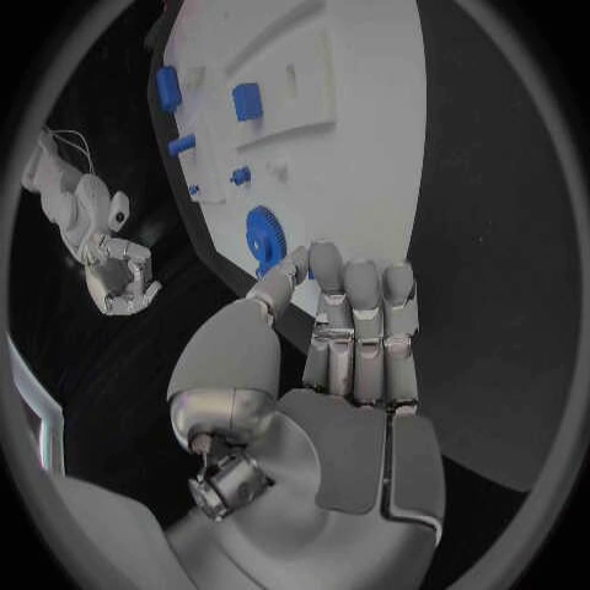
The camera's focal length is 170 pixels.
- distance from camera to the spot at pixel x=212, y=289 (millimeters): 927
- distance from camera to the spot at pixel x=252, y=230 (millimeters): 177
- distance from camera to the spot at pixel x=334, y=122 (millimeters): 80
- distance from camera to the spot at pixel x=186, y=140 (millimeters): 155
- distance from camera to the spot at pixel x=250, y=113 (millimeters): 88
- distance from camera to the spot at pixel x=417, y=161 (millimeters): 64
